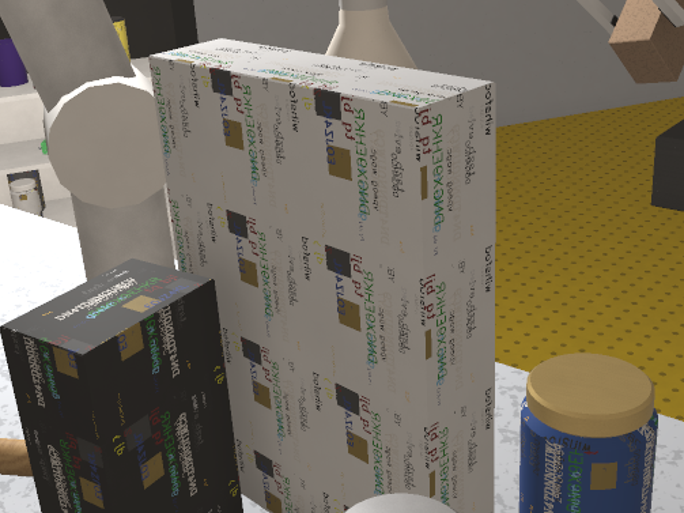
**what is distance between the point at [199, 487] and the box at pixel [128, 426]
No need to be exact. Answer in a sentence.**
The segment joining the point at [199, 487] and the box at pixel [128, 426] has a length of 8 centimeters.

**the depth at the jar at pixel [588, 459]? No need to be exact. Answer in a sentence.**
The z-distance from the camera to the jar at pixel [588, 459] is 53 centimeters.

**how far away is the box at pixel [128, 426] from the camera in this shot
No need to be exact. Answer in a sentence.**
Along the camera's viewing axis, the box at pixel [128, 426] is 51 centimeters out.

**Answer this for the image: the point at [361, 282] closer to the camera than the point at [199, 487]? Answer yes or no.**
yes

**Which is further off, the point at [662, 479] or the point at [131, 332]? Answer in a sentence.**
Between the point at [662, 479] and the point at [131, 332], the greater distance from the camera belongs to the point at [662, 479].

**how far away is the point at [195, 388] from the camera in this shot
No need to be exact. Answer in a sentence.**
Along the camera's viewing axis, the point at [195, 388] is 55 centimeters out.

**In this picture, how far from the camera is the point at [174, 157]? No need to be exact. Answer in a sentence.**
The point at [174, 157] appears at a camera distance of 57 centimeters.

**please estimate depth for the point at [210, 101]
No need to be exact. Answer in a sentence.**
From where the picture was taken, the point at [210, 101] is about 53 centimeters away.

